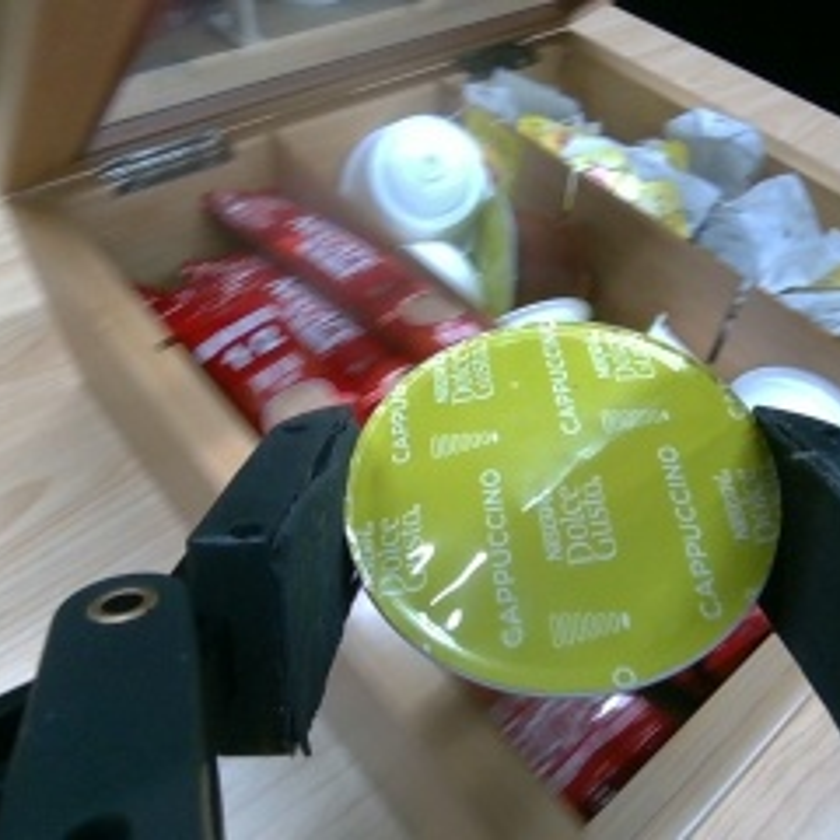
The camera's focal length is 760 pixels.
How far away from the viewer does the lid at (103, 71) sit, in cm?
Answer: I'd say 17.5 cm.
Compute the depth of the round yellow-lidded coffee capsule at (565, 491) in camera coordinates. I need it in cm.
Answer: Depth: 8.0 cm.
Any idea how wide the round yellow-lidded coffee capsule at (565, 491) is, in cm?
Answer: Just about 4.6 cm.
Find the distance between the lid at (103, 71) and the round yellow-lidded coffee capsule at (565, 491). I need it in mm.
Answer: It comes to 161 mm.
